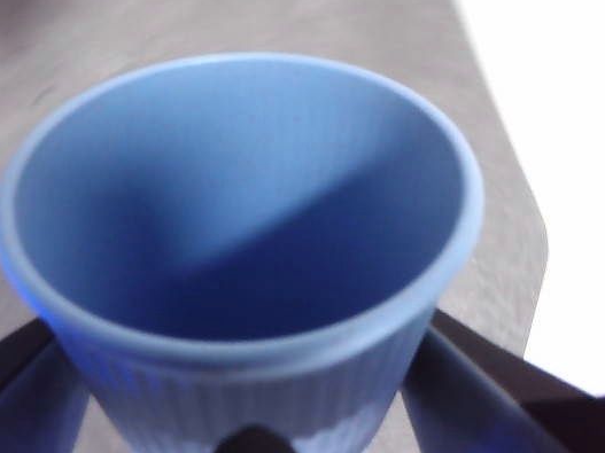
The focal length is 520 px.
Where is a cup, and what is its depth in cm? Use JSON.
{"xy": [235, 232], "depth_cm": 13.9}
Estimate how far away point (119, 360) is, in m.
0.066
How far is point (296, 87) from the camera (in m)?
0.114
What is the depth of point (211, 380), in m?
0.063
